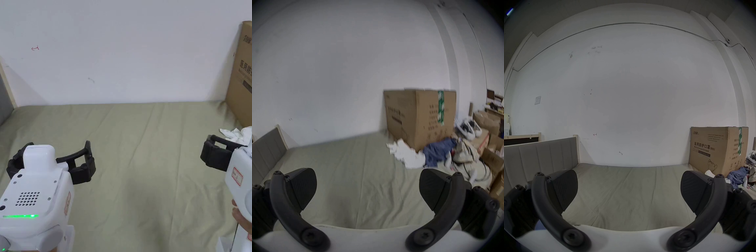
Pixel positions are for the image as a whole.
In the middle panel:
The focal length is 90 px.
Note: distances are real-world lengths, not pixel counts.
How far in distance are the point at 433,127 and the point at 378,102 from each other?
2.286ft

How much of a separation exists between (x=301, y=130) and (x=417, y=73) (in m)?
1.78

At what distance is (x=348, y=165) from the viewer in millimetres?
659

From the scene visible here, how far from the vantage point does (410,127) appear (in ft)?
2.25

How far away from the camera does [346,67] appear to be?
0.88 metres

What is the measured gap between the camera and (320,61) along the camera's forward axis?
751 millimetres

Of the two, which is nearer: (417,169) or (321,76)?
(417,169)

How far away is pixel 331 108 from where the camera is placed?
982 millimetres

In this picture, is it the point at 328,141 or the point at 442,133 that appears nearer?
the point at 442,133

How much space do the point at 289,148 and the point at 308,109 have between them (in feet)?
2.29

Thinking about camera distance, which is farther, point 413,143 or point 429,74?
point 429,74

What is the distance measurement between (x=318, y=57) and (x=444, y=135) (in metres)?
1.56

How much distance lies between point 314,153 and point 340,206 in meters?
0.69

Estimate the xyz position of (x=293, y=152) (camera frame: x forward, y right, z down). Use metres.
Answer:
(0.806, -1.053, 0.344)

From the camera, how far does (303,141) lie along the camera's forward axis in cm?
98.2

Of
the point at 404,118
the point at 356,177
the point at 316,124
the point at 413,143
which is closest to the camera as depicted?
the point at 356,177

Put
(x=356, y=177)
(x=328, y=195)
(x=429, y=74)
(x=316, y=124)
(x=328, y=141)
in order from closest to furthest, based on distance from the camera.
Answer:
(x=328, y=195) < (x=356, y=177) < (x=316, y=124) < (x=328, y=141) < (x=429, y=74)

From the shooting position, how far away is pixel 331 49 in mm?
739

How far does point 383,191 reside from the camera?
17.37 inches

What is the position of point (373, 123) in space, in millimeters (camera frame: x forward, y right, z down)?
(1196, -51, -28)

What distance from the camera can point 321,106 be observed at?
36.78 inches

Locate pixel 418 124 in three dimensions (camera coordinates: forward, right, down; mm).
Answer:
(621, 289, -14)

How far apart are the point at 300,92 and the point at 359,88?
0.73 metres
